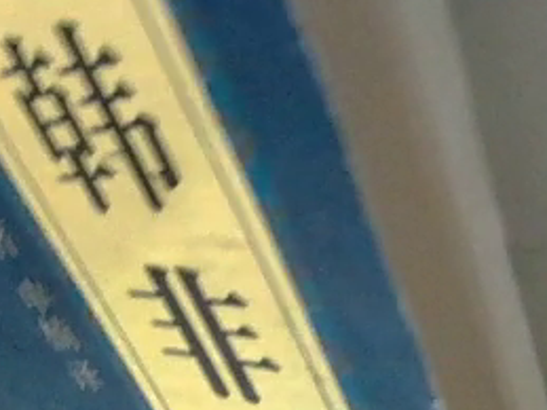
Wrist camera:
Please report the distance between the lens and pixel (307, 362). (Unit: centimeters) approx. 6.8 centimeters
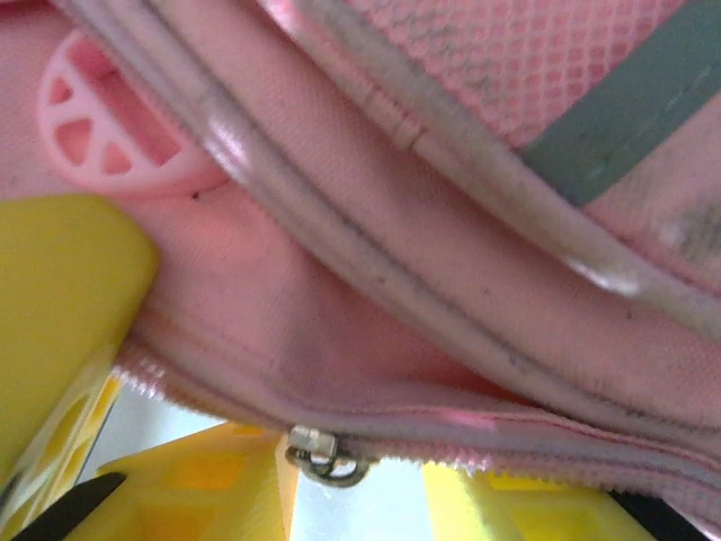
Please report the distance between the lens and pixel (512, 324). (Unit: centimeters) approx. 6.4 centimeters
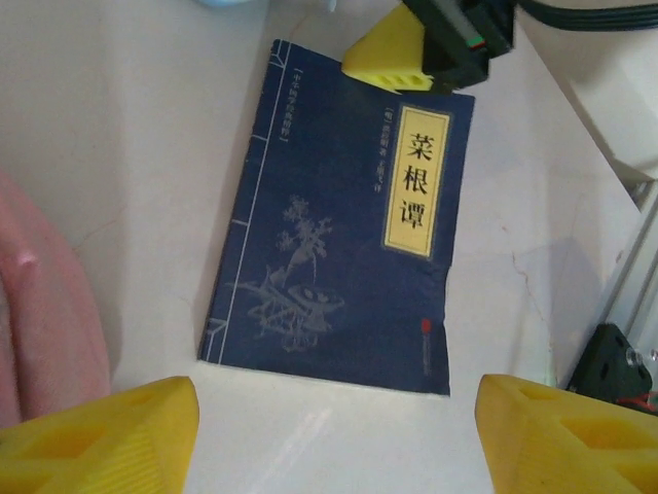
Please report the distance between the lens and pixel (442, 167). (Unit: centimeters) approx. 25.9 centimeters
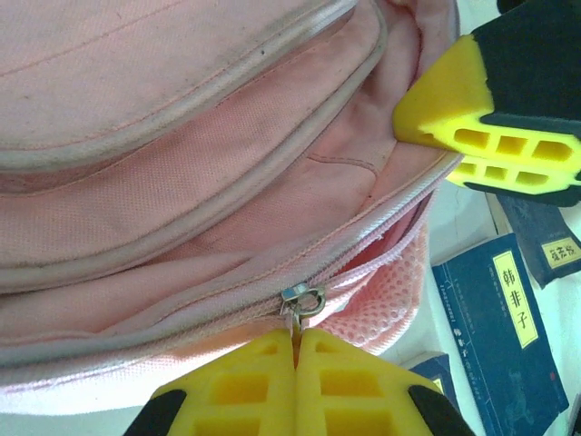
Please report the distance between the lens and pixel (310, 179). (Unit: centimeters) approx. 14.0 centimeters
